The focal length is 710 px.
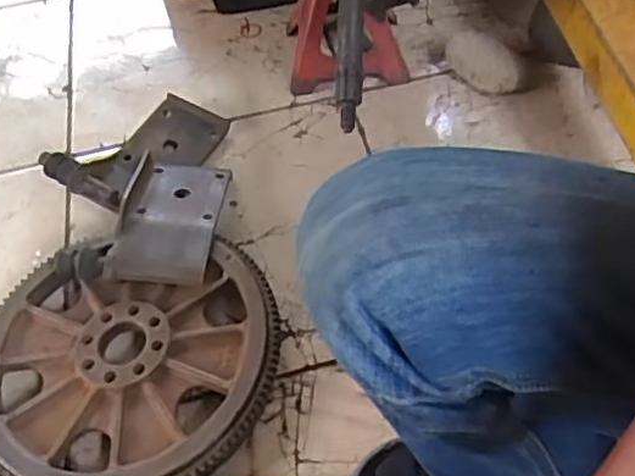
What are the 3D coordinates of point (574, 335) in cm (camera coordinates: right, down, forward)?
(12.1, 4.5, 33.1)

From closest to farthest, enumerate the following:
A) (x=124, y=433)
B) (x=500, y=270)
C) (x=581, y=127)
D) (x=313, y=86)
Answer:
(x=500, y=270), (x=124, y=433), (x=581, y=127), (x=313, y=86)

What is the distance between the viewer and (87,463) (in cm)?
74.2

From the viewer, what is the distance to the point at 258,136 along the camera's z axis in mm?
976

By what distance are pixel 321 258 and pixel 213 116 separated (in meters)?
0.665

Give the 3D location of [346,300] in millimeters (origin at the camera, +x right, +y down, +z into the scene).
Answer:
(14, 28, 328)

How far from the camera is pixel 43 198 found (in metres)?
0.940

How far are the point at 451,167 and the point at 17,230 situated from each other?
73.9 centimetres

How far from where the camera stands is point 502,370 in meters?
0.336

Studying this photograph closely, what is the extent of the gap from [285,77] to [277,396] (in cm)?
49.4

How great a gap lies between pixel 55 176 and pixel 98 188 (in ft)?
0.184

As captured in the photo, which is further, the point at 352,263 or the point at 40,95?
the point at 40,95

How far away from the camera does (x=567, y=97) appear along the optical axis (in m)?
0.958

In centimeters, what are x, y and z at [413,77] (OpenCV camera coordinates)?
(14.2, -23.7, 102.4)

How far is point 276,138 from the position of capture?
0.972 meters

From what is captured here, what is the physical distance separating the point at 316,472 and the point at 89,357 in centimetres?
26.1

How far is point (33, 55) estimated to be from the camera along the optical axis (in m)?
1.107

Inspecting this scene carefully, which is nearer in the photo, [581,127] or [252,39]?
[581,127]

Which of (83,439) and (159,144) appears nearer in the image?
(83,439)

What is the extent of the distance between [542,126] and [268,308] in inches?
17.75

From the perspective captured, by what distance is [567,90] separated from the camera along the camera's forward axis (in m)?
0.964

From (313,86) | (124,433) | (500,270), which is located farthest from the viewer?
(313,86)

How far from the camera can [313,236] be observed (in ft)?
1.132
